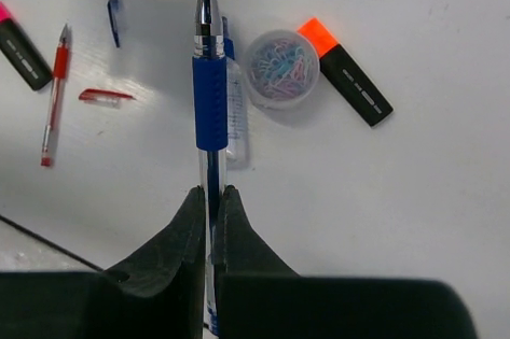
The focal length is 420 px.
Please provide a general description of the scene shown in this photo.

The photo looks down on a pale, smooth surface with various stationery items placed on it. Pens, highlighters and a small round container of colourful paper clips are visible. The dark jaws of a gripper extend into view from the bottom.

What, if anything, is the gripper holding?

A pen with a blue grip.

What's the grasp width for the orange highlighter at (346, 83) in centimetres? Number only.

2.6

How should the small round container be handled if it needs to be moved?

It should be kept upright and moved gently so that its contents do not spill.

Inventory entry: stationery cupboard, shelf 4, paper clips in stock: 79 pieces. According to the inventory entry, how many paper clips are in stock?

The entry states that 79 pieces are in stock.

